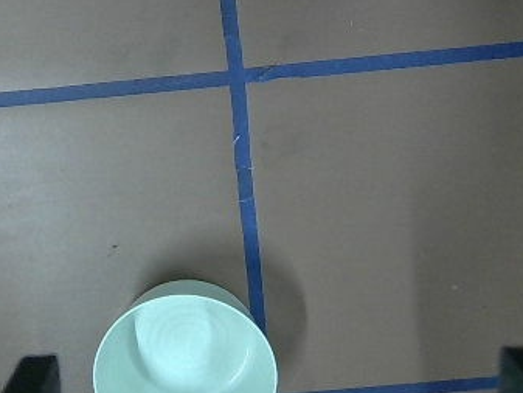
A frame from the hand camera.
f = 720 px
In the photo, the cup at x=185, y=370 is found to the left of the gripper.
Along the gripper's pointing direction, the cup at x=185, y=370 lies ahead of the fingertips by 0.329 m.
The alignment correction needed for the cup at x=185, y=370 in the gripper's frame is 0.039 m to the left and 0.164 m down.
